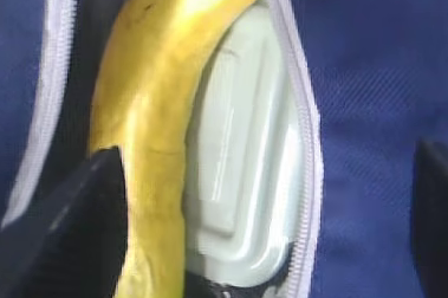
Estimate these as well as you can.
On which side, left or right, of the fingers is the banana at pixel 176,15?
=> Easy: left.
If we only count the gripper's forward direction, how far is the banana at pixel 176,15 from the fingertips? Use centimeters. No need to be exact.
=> 12 cm forward.
